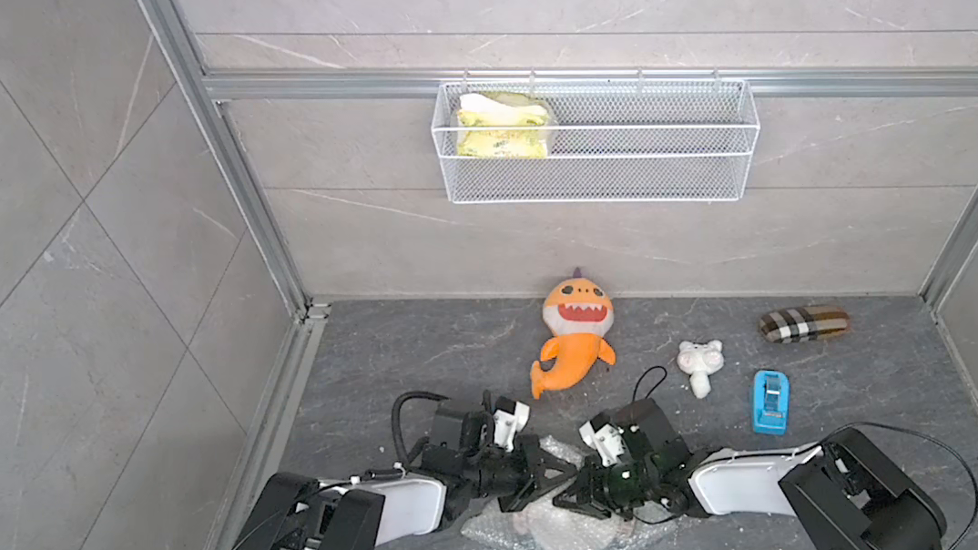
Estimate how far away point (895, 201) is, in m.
1.102
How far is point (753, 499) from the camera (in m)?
0.671
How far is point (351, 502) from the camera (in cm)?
51.7
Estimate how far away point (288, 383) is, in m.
1.144
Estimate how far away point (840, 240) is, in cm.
116.6
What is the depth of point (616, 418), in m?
0.844
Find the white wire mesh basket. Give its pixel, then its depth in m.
(496, 143), 0.882 m
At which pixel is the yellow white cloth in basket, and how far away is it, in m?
(494, 125), 0.888 m
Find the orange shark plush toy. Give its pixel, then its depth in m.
(577, 310), 1.100 m
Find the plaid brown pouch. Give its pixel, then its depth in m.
(802, 323), 1.144 m
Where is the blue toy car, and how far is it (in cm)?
(773, 398), 104.5 cm
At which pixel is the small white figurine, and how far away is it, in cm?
(700, 361), 109.3 cm
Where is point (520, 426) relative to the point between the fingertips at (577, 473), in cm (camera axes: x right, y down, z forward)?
-7.9, -6.4, -0.3
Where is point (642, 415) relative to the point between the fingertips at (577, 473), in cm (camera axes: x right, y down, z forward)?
8.0, -8.8, -10.0
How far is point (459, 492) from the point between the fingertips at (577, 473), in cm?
21.9
